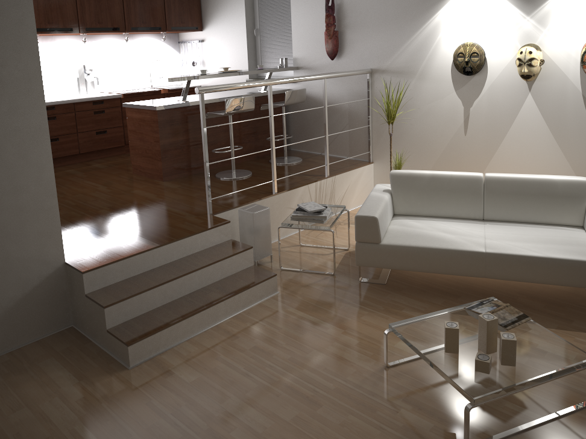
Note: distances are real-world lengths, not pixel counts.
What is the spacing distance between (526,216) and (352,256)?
141cm

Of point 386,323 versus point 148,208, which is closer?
point 386,323

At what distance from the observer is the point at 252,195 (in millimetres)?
4856

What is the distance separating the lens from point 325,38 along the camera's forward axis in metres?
5.80

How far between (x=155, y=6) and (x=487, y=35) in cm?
436

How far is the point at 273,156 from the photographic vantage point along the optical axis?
15.7 ft

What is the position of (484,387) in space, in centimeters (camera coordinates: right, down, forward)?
(86, 74, 252)

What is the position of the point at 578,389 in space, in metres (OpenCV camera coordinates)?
(1.46, 0.86, 2.88)

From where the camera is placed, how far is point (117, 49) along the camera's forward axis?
7.15 meters

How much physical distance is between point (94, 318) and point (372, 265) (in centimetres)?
190

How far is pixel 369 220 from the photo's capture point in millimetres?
3797

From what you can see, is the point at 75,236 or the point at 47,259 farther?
the point at 75,236

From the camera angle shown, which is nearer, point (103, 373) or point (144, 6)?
point (103, 373)

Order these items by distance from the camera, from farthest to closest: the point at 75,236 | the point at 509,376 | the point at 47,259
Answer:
the point at 75,236 > the point at 47,259 > the point at 509,376

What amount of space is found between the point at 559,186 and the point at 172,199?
127 inches

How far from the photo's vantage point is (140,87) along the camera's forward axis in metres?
7.28

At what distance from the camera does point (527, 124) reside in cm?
465

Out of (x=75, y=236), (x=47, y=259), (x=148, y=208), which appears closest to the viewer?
(x=47, y=259)

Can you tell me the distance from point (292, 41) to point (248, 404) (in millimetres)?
4792

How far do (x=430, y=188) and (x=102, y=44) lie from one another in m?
5.10

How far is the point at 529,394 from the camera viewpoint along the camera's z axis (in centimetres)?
286

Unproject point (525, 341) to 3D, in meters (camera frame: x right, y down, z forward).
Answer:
(1.19, 0.61, 2.85)

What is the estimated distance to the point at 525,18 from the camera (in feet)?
14.3
